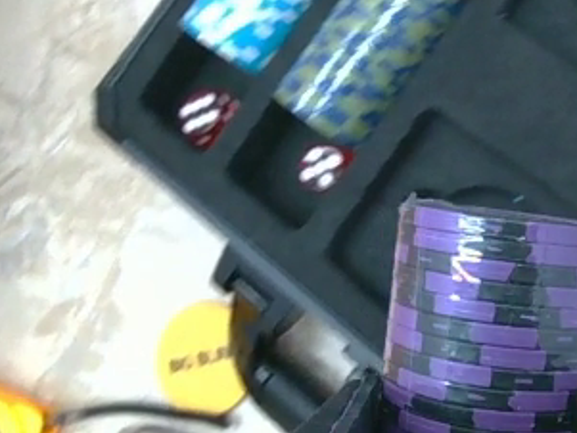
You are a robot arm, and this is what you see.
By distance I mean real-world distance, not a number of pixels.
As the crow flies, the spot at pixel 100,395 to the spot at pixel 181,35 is 16.7 cm.
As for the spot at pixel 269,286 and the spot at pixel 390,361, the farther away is the spot at pixel 269,286.
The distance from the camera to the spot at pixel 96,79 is 43.1 cm.
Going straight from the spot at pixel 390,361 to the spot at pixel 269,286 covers 18.9 cm.
